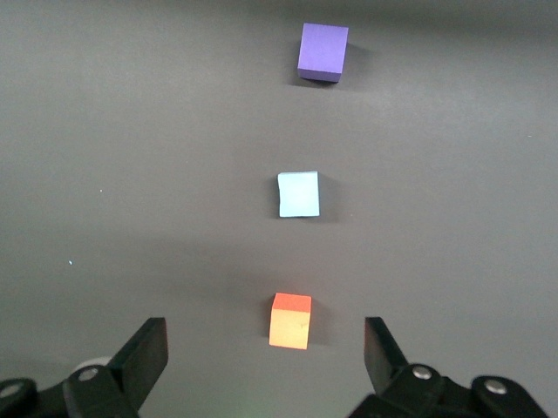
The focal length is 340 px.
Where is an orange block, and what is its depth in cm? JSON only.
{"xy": [289, 326], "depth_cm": 52.8}
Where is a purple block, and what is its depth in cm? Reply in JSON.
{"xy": [324, 43], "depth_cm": 45.6}
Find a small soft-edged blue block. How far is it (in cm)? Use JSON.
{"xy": [299, 193], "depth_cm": 52.6}
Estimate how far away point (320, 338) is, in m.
0.59
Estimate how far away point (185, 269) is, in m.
0.59
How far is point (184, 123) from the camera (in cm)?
54.9
